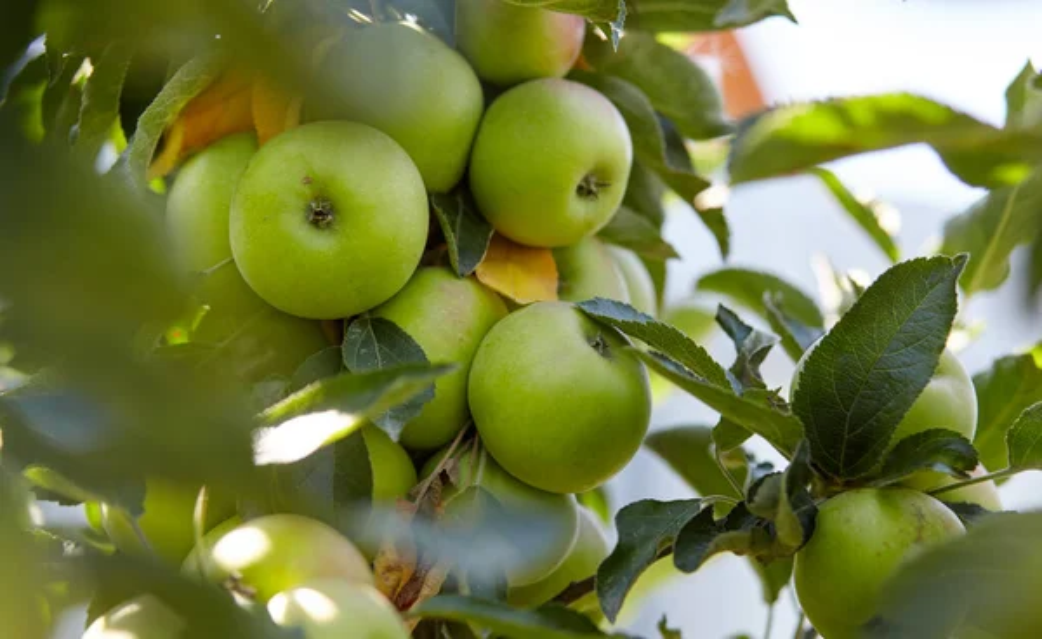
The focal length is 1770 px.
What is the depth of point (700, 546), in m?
0.57
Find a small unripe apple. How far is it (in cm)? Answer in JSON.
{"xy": [558, 398], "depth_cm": 61.1}
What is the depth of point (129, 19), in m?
0.37
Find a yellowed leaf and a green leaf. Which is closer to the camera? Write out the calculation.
Yellowed leaf: at (518, 271), depth: about 67.2 cm
Green leaf: at (876, 365), depth: about 59.6 cm
Comparison: 59.6 < 67.2
Answer: green leaf
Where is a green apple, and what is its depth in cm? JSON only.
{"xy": [329, 219], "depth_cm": 61.0}
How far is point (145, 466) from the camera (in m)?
0.37
